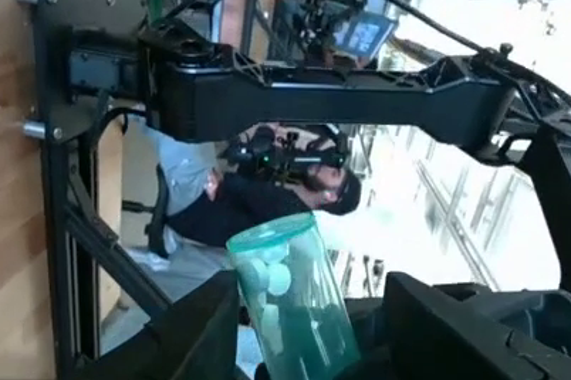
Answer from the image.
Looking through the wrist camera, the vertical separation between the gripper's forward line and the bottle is 0.007 metres up.
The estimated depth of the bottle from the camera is 0.110 metres.
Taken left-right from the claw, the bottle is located 0.010 metres to the left.
